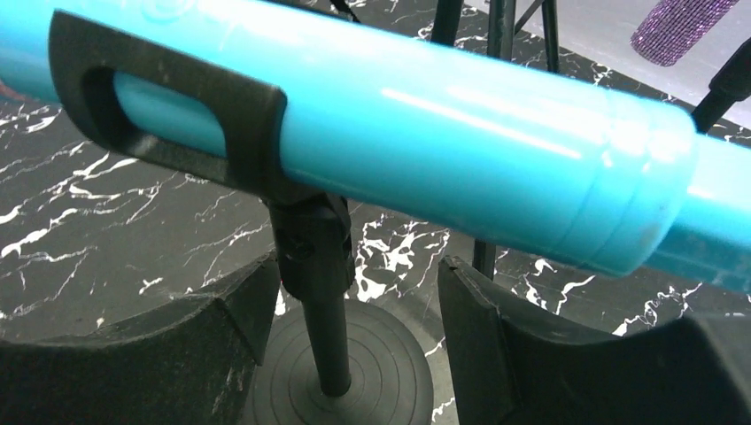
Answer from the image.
In which direction, right or left, would the purple glitter microphone located at (679, 21) travel across the frame if it were brought toward the middle?
left
Viewing this image upside down (turned, not mirrored), which side of the purple glitter microphone located at (679, 21) is the blue microphone located at (556, 166) on, left or right?
right
After spinning the image a full circle, would the blue microphone located at (556, 166) lie left or right of centre?
right
To touch the blue microphone located at (556, 166), would the camera have to travel farther than the purple glitter microphone located at (679, 21) is from it?
no
